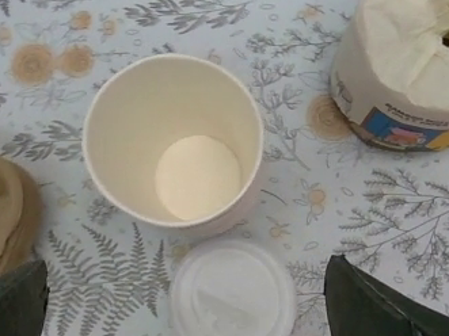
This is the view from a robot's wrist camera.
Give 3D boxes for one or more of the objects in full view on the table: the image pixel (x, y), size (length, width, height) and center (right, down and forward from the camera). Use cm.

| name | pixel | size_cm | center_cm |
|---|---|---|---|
| white plastic cup | [155, 102] | [8.9, 8.4, 17.1] | [-1.8, 0.4, 34.6] |

